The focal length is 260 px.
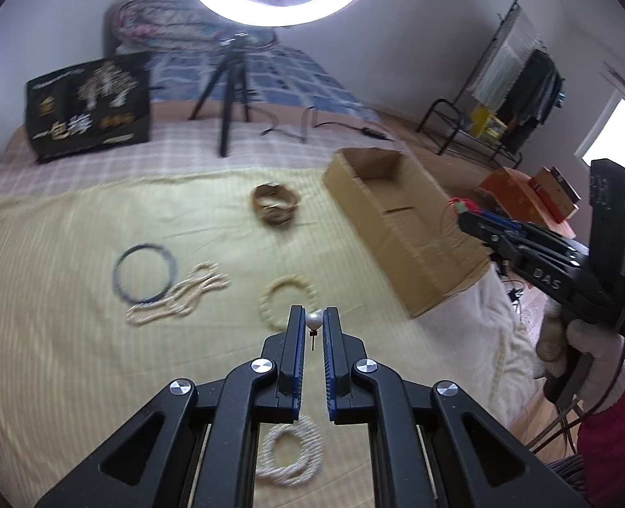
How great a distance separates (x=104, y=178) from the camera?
0.269m

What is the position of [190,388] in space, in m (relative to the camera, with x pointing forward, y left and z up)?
(0.064, 0.036, -0.040)

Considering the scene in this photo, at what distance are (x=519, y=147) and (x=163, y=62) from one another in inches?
108.94

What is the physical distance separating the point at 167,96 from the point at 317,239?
495mm

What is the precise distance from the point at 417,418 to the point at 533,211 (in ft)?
5.767

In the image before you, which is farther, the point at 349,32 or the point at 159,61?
the point at 349,32

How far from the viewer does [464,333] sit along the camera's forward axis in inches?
12.66

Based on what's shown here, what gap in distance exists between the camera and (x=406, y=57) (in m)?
1.450

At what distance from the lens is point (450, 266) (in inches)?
15.12

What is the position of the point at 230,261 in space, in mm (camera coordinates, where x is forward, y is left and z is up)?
(272, 88, -8)

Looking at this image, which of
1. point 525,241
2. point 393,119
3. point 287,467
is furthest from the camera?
point 393,119

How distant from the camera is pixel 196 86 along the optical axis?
53.1 centimetres

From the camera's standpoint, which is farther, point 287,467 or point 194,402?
point 287,467

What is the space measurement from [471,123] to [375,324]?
2126mm

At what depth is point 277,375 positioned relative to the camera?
7.7 cm

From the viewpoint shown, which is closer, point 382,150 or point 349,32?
point 382,150

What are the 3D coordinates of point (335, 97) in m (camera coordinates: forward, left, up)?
(0.766, -0.076, 0.521)

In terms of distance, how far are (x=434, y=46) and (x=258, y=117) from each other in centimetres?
188.7

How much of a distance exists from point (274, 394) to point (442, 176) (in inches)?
67.19

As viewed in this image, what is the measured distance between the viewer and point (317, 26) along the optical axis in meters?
1.151

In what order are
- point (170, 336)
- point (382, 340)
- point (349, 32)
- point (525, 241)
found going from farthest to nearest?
point (349, 32) > point (382, 340) > point (170, 336) > point (525, 241)

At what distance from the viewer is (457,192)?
4.624 ft

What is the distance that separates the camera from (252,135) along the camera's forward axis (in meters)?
0.431
